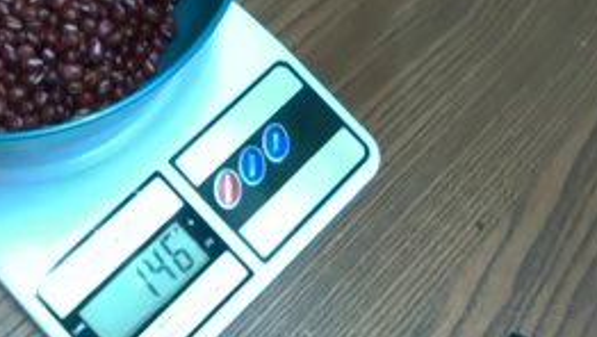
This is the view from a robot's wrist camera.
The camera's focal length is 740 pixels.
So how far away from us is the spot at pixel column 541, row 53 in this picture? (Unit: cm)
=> 37.8
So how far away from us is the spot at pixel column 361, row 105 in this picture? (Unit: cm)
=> 34.7
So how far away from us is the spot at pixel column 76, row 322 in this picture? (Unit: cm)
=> 27.1
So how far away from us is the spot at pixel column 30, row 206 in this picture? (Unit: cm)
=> 27.7
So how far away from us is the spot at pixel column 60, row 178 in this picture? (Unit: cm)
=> 28.1
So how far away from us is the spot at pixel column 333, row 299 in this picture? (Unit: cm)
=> 31.7
